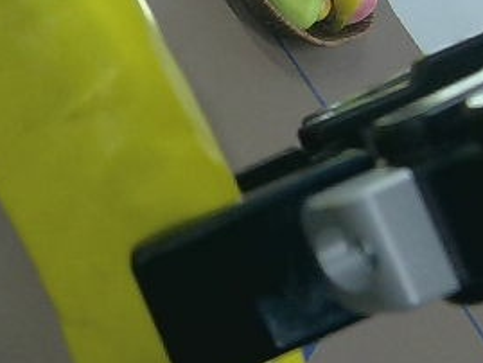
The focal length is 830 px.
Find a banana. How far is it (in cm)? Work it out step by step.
Pixel: (65, 88)
Opposite edges: (13, 223), (214, 139)
Size in the image = sqrt((214 - 13)^2 + (223 - 139)^2) = 218 px
Real size: about 4.0 cm
Depth = focal length * real size / size in the image = 830 * 4.0 / 218 = 15.2 cm
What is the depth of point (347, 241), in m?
0.109
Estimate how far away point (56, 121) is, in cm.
14.7
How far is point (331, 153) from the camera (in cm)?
15.5
